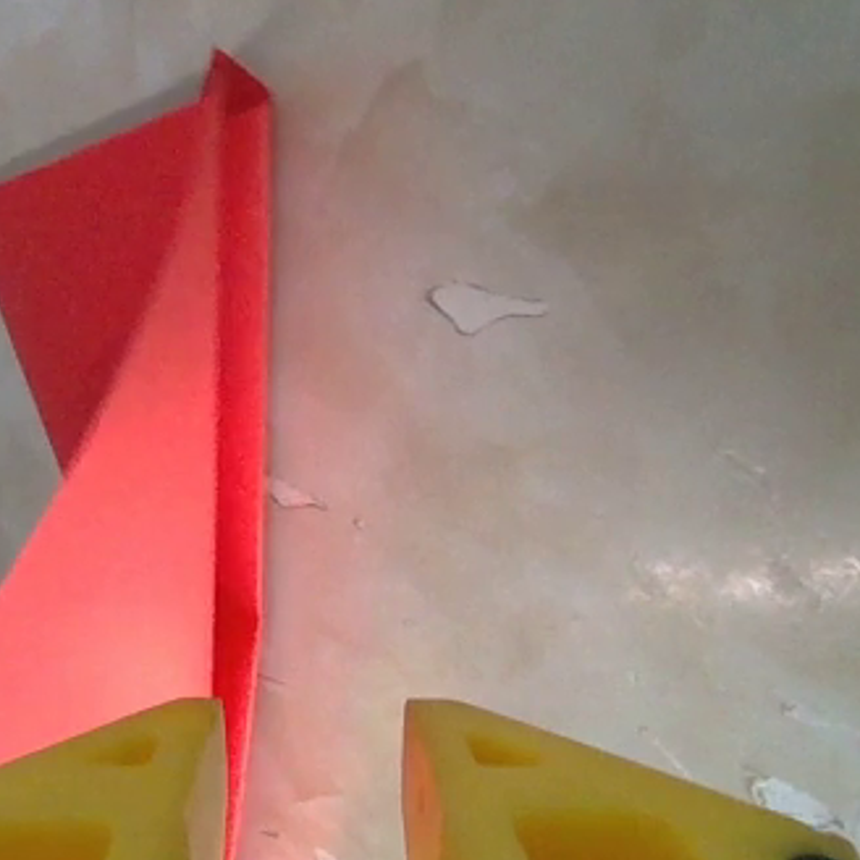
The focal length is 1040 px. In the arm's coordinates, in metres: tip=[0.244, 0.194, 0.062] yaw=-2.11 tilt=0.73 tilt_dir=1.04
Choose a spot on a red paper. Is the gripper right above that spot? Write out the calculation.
Red paper: at (127, 250)
Going straight down, the gripper lands at: (594, 501)
Gap right in the picture ≈ -0.085 m
Gap up in the picture ≈ 0.015 m
Picture right, in the arm's axes = (cos(yaw), sin(yaw)) = (cos(-2.11), sin(-2.11)) = (-0.513, -0.858)
Picture up, in the arm's axes = (-sin(yaw), cos(yaw)) = (0.858, -0.513)
Move = gap right * picture right + gap up * picture up = -0.085 * (-0.513, -0.858) + 0.015 * (0.858, -0.513) = (0.056, 0.065) m
New position = tip + move = (0.244, 0.194) + (0.056, 0.065) = (0.300, 0.259) m
Length of the move = sqrt(0.056^2 + 0.065^2) = 0.086 m
Lined up (within 0.02 m)? 0.086 >= 0.02, so no
